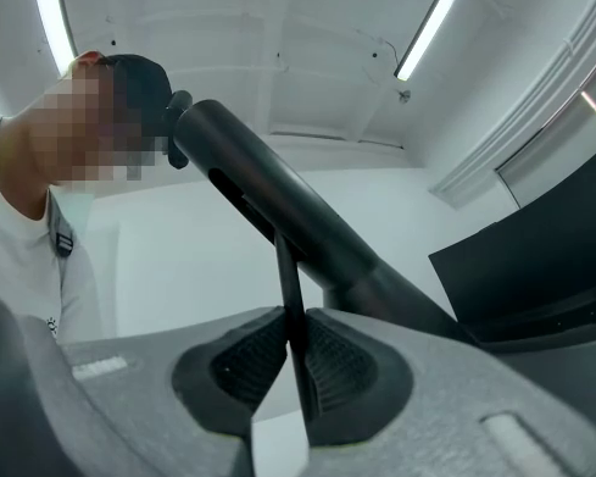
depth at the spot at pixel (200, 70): 1.1 meters
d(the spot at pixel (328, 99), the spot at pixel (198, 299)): 2.9 meters
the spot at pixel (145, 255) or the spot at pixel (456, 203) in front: the spot at pixel (145, 255)
